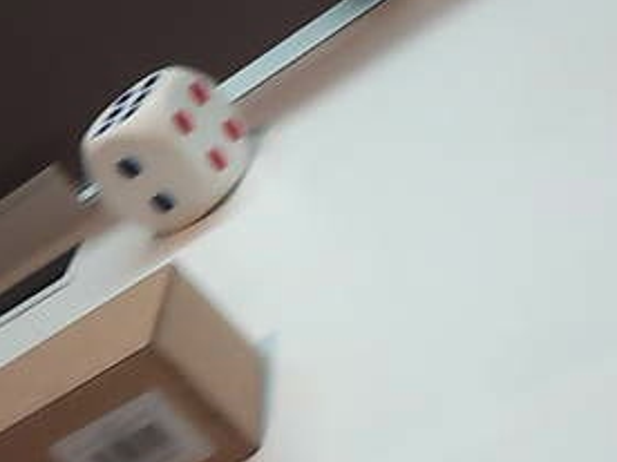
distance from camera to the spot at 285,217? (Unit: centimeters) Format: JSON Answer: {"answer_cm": 57.5}
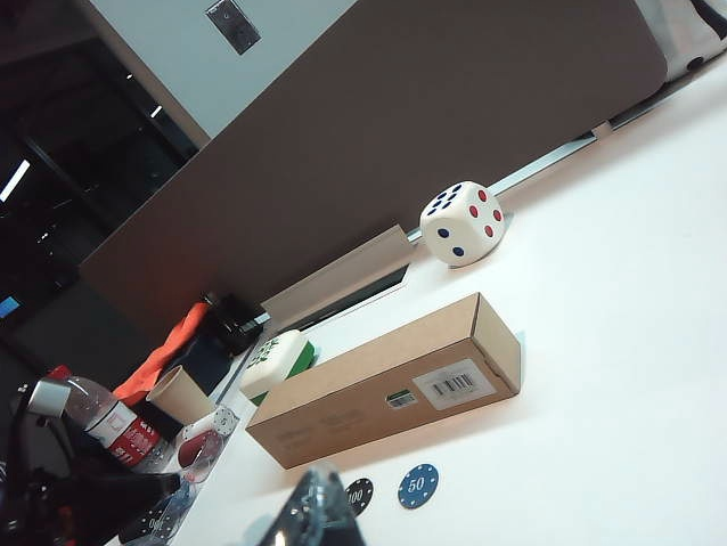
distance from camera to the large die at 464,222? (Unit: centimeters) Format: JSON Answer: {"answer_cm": 63.4}
